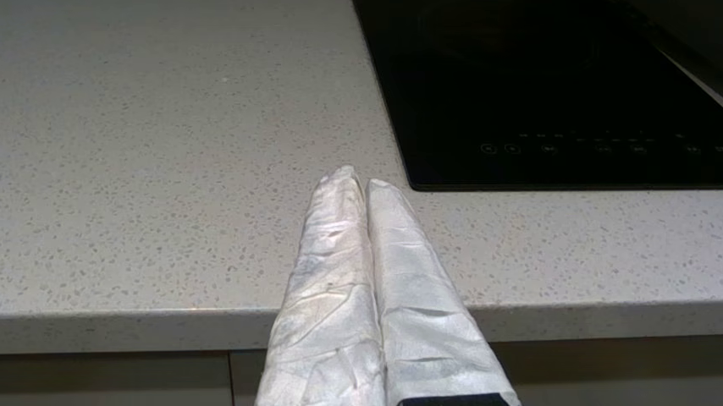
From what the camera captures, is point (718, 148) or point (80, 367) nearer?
point (80, 367)

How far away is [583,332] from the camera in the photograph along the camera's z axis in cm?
36.6

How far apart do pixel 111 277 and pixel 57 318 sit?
1.48 inches

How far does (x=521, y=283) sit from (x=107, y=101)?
36.0 cm

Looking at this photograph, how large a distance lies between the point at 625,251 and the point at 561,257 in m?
0.05

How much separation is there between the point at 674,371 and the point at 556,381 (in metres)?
0.09

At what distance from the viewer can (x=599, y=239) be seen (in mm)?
391

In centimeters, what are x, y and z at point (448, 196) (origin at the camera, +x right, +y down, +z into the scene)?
(6.2, -0.4, 40.9)

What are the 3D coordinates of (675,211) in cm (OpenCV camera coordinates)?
(22.9, 0.6, 42.4)

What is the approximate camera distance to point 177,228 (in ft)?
1.16

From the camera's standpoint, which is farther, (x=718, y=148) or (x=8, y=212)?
(x=718, y=148)

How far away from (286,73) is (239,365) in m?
0.28

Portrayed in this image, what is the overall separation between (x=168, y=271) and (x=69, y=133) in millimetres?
173

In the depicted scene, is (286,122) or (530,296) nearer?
(530,296)

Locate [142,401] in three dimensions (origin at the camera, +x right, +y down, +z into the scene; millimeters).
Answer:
(-154, 140, 369)

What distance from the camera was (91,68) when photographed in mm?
490

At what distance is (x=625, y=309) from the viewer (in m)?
0.35

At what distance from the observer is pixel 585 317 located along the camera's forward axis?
0.36 meters

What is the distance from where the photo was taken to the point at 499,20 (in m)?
0.64

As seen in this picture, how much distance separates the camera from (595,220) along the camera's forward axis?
1.336ft

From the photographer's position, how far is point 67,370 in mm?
337
